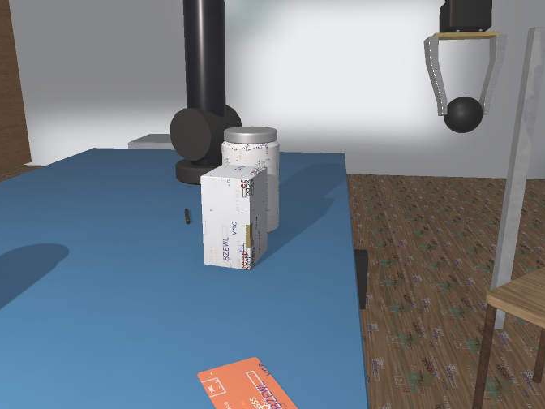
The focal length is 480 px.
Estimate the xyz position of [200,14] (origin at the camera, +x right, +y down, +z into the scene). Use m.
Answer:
(-0.137, -0.361, 0.912)

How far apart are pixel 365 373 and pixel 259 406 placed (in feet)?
0.32

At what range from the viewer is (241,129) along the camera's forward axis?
692 millimetres

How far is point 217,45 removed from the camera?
0.94m

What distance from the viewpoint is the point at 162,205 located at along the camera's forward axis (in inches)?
33.23

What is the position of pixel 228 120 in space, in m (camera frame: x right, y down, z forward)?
(-0.092, -0.174, 0.998)

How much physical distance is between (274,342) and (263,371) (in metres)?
0.04

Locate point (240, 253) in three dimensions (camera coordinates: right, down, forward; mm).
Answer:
(-39, 59, 582)

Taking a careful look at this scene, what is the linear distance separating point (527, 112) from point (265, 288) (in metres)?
1.72

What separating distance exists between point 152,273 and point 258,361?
219 millimetres

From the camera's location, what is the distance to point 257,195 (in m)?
0.59

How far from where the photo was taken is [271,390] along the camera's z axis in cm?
37.2

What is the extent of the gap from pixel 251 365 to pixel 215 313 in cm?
9.5

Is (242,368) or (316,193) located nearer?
(242,368)

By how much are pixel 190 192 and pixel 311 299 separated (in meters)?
0.47

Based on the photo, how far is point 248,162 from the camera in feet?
2.17

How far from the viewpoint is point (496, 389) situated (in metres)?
1.76

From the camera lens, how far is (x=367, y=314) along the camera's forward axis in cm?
226.9

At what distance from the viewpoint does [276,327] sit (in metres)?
0.46
